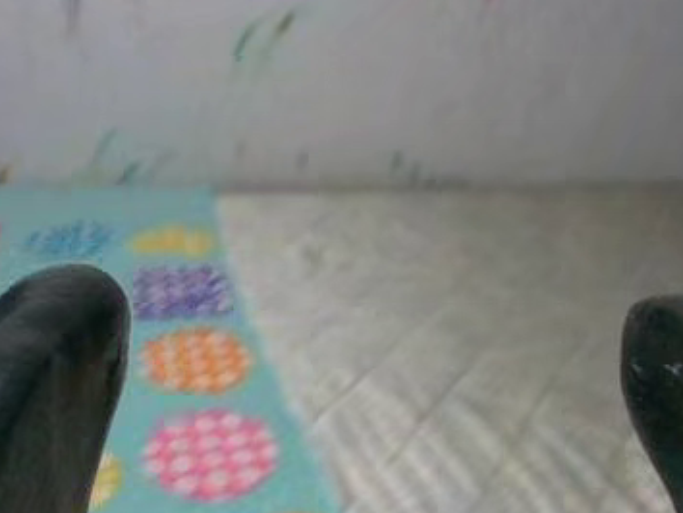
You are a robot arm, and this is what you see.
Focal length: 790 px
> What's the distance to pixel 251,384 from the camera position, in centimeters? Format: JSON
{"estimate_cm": 82}
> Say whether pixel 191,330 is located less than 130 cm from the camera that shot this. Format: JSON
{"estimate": true}
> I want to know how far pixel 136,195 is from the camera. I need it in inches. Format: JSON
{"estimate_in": 49}
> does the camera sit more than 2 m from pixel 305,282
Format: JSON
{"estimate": false}
